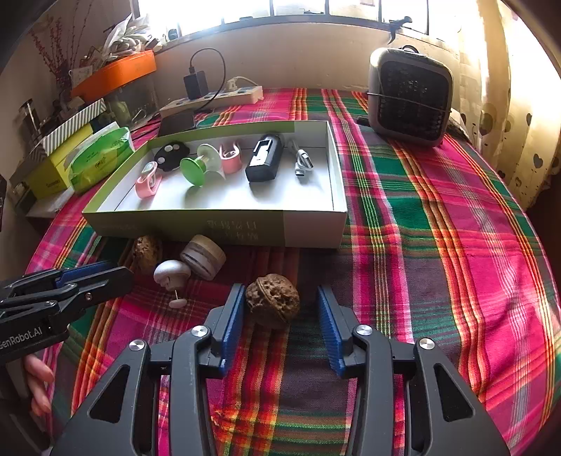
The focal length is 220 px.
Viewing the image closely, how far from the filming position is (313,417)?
8.1 cm

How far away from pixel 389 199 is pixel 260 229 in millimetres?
121

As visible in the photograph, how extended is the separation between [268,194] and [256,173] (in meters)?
0.024

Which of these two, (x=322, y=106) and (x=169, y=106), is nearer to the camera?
(x=322, y=106)

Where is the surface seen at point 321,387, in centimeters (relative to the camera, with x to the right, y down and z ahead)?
(2.3, 8.0, 9.2)

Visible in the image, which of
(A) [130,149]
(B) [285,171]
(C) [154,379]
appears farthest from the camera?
(A) [130,149]

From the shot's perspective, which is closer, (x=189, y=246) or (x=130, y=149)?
(x=189, y=246)

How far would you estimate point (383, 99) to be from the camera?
212mm

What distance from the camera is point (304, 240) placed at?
141 millimetres

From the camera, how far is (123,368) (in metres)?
0.049

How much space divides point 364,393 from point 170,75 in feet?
2.476

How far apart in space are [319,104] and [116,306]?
44.3 cm

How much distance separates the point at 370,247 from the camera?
144 mm

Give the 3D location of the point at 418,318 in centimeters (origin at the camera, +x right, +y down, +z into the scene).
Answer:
(8.8, 5.2, 10.8)

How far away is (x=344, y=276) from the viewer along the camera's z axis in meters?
0.133

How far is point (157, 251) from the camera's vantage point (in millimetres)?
134

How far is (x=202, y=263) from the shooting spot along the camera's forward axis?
12.3cm

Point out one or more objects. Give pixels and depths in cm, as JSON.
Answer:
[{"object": "black charger", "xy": [265, 161], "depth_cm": 18.7}, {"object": "shallow green-and-white box", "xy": [309, 227], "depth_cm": 13.1}, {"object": "small grey heater", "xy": [408, 95], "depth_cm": 19.2}, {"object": "round wooden cap", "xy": [203, 256], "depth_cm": 12.5}, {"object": "green suction disc", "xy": [192, 172], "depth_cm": 19.2}, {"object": "white mushroom-shaped knob", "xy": [171, 274], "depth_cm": 12.0}]
